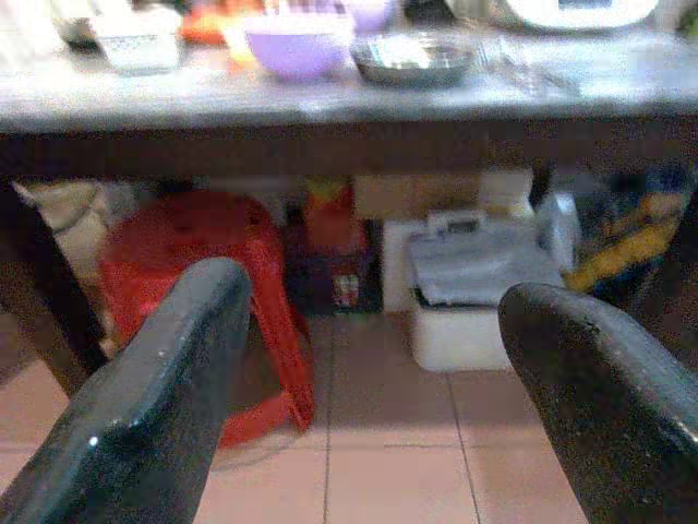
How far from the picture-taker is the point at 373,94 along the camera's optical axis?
50.1 cm

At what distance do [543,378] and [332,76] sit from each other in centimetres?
55.0

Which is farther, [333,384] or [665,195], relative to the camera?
[333,384]

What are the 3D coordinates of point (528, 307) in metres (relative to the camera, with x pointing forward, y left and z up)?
(0.095, -0.038, -0.009)

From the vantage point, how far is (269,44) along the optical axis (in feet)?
1.64

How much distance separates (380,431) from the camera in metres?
0.96

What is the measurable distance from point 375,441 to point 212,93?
0.75 m

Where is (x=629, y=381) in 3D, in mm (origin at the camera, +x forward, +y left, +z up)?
(65, -41, -17)

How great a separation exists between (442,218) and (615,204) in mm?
412

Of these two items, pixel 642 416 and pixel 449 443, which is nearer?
pixel 642 416

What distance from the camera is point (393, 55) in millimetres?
563

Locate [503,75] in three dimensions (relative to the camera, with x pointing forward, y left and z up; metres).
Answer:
(0.562, -0.195, 0.239)

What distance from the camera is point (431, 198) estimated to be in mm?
1063

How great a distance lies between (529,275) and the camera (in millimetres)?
961

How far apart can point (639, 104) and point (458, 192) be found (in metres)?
0.60

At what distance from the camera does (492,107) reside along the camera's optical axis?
46.7 cm

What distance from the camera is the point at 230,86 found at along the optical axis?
0.56 metres

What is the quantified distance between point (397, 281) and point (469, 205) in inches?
10.48

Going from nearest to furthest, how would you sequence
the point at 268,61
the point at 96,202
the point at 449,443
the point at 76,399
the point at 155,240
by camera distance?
the point at 76,399 → the point at 268,61 → the point at 155,240 → the point at 449,443 → the point at 96,202

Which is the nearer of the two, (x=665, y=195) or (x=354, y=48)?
(x=354, y=48)

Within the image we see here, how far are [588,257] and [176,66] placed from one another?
37.17 inches

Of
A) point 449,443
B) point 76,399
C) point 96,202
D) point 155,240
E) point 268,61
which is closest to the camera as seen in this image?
point 76,399

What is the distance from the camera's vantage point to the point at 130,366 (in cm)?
6.4
